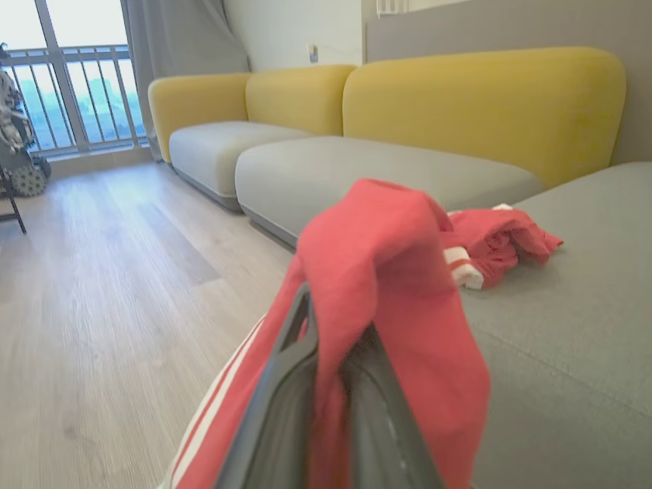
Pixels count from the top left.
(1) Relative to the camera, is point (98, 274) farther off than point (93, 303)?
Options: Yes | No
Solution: Yes
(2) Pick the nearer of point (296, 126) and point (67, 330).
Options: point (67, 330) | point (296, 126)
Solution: point (67, 330)
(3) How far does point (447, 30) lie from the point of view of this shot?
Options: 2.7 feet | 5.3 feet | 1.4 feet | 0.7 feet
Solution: 5.3 feet
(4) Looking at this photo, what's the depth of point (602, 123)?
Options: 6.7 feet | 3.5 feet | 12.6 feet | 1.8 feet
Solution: 3.5 feet
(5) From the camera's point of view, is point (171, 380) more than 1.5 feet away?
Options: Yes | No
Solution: Yes
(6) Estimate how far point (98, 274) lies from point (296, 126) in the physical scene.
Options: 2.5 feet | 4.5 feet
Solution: 4.5 feet
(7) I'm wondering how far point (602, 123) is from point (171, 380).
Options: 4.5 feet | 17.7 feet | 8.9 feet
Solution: 4.5 feet
